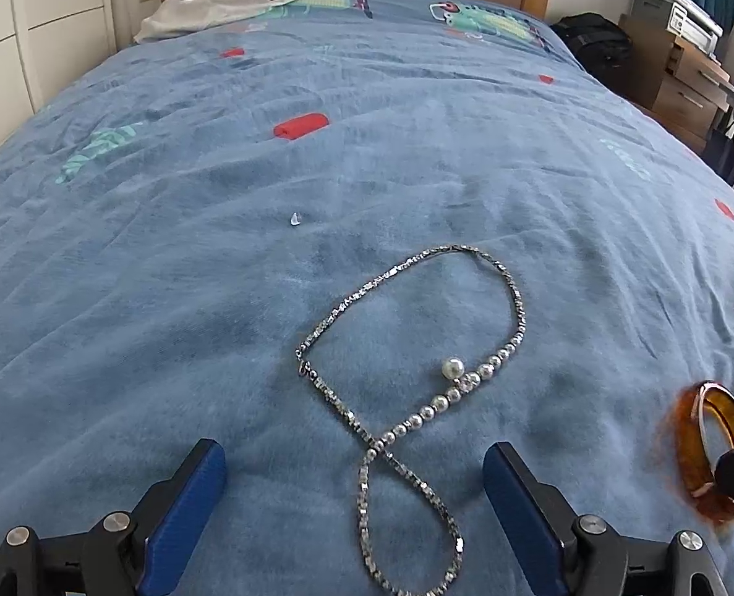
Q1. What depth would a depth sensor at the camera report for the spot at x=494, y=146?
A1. About 10.6 inches.

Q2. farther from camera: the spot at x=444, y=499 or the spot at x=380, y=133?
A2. The spot at x=380, y=133.

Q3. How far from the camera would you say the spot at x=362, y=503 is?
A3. About 4.0 inches.

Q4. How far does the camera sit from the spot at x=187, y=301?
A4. About 5.6 inches.

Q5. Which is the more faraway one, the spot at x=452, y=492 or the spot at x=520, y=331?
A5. The spot at x=520, y=331.

